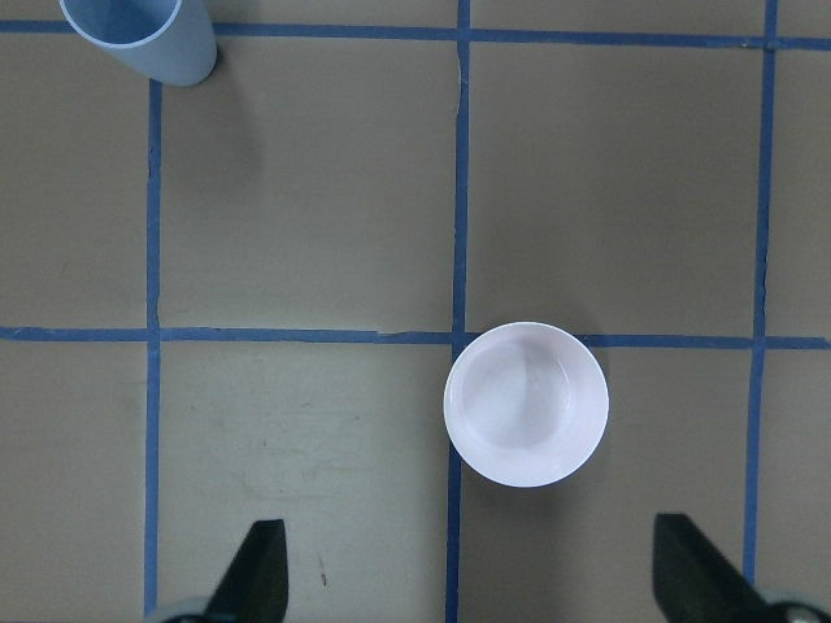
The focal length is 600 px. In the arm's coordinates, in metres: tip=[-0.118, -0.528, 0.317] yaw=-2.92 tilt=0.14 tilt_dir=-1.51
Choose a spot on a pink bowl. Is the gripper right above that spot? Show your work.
Pink bowl: pixel (525, 404)
Where the gripper would land: (430, 395)
Gap right in the image ≈ 0.073 m
Gap up in the image ≈ -0.008 m
Image right, in the arm's axes = (cos(yaw), sin(yaw)) = (cos(-2.92), sin(-2.92)) = (-0.976, -0.220)
Image up, in the arm's axes = (-sin(yaw), cos(yaw)) = (0.220, -0.976)
Move = gap right × image right + gap up × image up = 0.073 × (-0.976, -0.220) + (-0.008) × (0.220, -0.976) = (-0.073, -0.008) m
New position = tip + move = (-0.118, -0.528) + (-0.073, -0.008) = (-0.191, -0.536) m
Length of the move = √((-0.073)² + (-0.008)²) = 0.073 m
Lined up (within 0.02 m)? 0.073 ≥ 0.02, so no
